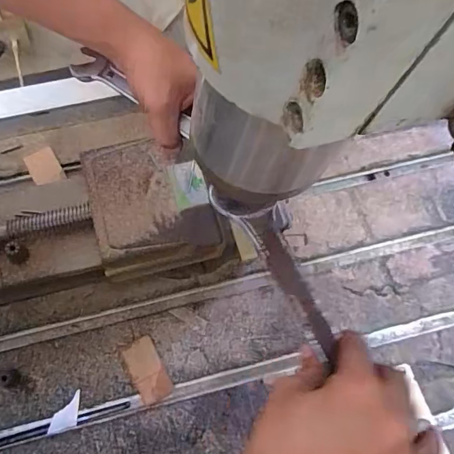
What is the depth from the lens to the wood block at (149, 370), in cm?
49.1
